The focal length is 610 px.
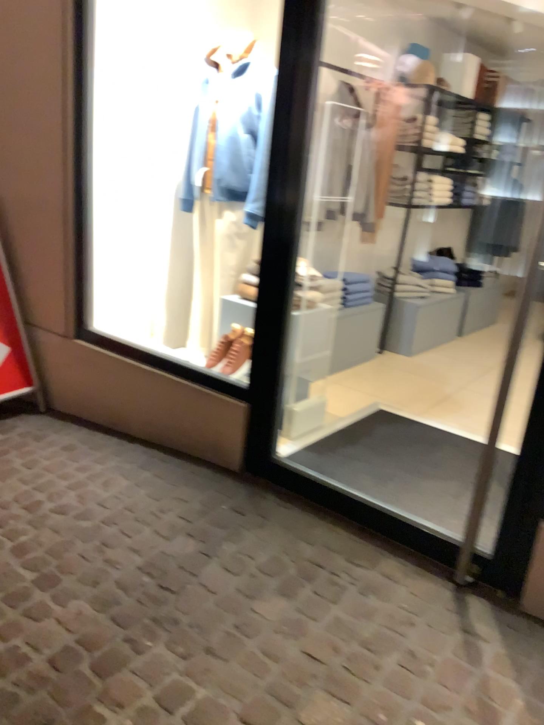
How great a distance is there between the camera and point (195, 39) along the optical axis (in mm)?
3119

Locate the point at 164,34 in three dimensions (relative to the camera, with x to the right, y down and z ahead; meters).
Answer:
(-0.52, -1.57, 2.97)

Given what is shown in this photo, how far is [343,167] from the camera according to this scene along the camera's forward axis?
3.50m

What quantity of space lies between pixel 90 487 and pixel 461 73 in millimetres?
3587

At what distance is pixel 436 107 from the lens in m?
4.08

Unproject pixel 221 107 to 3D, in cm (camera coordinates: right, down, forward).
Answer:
(-23, -115, 283)

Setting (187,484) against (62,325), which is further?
(62,325)

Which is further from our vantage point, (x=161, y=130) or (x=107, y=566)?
(x=161, y=130)

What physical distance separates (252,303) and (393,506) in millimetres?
1252

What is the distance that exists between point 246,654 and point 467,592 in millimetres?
767

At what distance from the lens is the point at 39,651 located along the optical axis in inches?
66.1

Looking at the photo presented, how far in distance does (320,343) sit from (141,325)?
104 centimetres

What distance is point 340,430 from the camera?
10.8ft

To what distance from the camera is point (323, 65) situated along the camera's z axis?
3.44m

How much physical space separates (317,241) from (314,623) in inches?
96.1

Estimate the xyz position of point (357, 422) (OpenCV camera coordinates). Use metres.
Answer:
(0.49, 0.38, 3.44)

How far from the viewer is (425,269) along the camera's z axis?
4500 mm

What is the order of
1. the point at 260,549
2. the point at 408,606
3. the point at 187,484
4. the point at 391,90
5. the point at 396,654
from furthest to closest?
the point at 391,90
the point at 187,484
the point at 260,549
the point at 408,606
the point at 396,654

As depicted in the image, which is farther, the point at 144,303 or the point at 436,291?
the point at 436,291

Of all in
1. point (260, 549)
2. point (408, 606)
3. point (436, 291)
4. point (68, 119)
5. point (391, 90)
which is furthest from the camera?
point (436, 291)

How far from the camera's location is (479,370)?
4.31 m

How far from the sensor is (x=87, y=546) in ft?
6.95

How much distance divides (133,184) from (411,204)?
1937 millimetres
